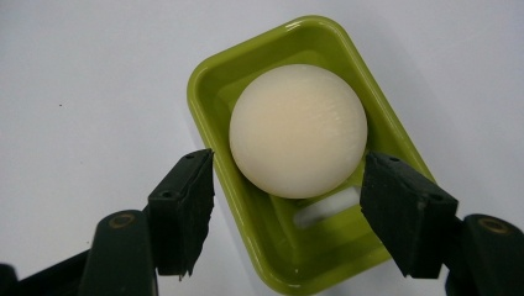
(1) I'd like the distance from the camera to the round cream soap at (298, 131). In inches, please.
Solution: around 5 in
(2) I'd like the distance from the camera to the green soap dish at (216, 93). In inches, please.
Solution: around 6 in
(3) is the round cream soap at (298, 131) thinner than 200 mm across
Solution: yes
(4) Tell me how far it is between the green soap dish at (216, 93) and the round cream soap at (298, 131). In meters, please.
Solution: around 0.06 m
